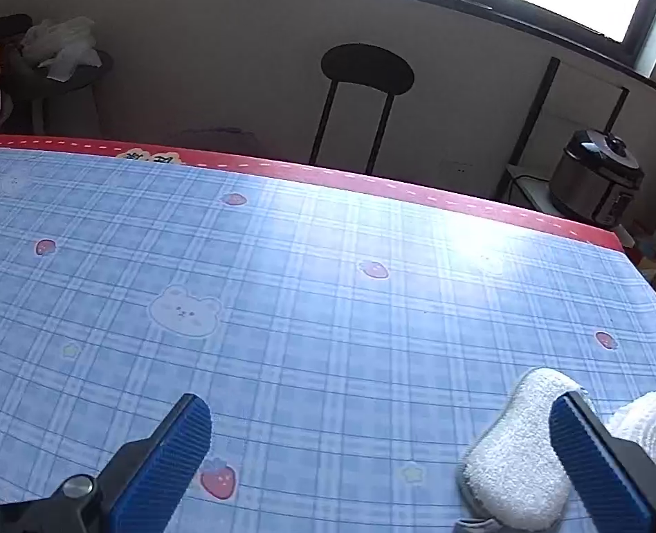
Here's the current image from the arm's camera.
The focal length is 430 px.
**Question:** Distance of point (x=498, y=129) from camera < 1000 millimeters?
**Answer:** no

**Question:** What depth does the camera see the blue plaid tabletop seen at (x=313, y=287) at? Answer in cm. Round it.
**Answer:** 39 centimeters

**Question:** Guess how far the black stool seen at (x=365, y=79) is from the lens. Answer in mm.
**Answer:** 1023 millimeters

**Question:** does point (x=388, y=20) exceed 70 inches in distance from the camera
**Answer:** no

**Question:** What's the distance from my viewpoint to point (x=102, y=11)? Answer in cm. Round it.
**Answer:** 95 centimeters

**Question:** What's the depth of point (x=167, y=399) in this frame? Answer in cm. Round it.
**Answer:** 29 centimeters

